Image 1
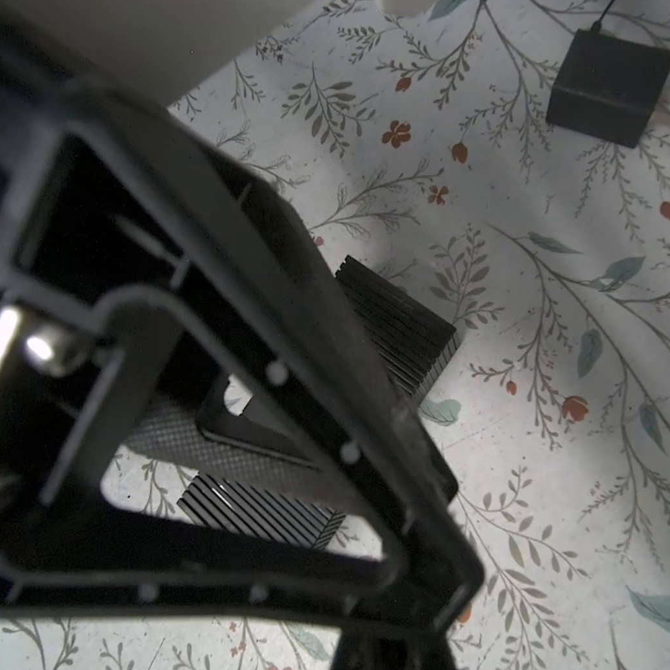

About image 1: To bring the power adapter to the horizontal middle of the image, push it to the left.
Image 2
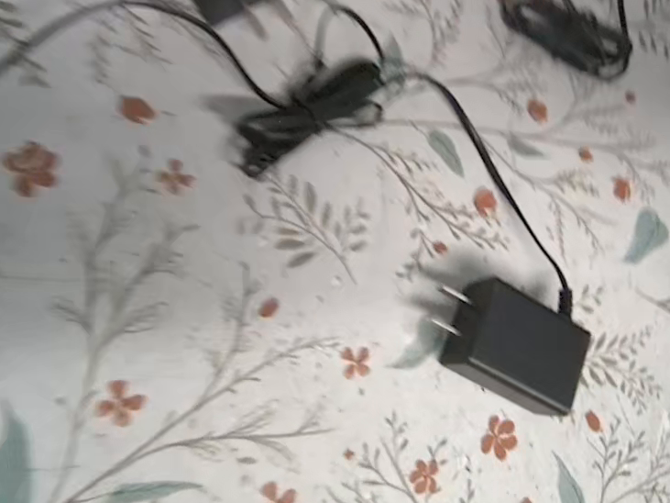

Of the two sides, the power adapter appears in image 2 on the right.
